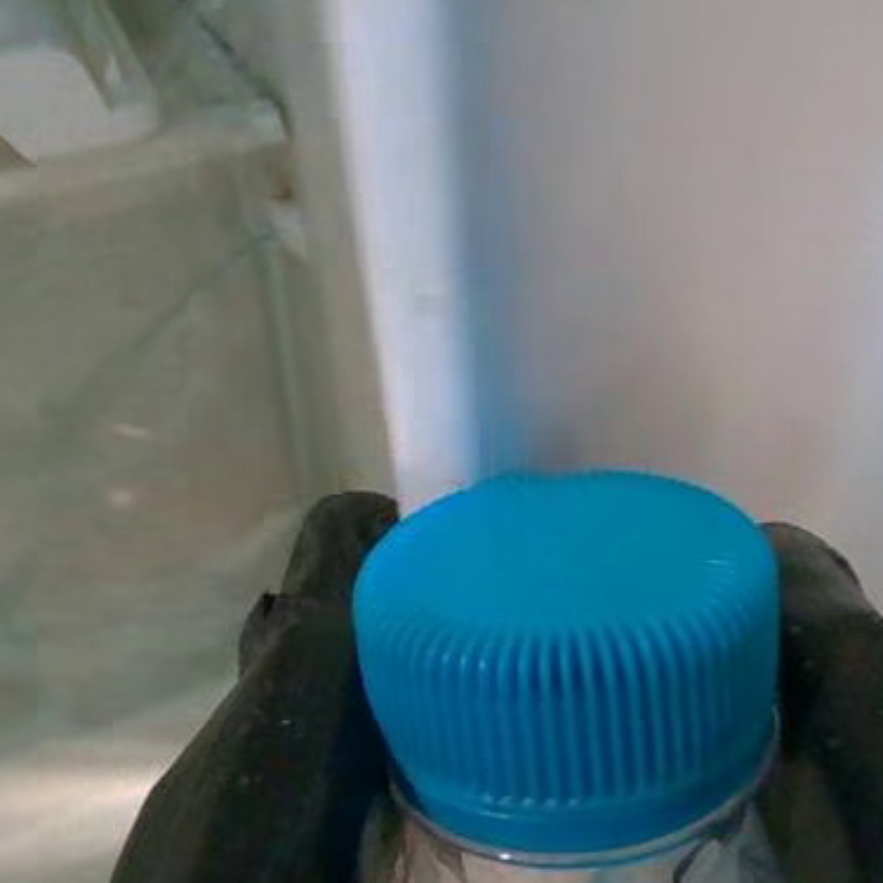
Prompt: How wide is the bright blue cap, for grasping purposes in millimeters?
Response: Looks like 29 mm.

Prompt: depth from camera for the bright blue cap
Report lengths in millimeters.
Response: It's about 61 mm away.

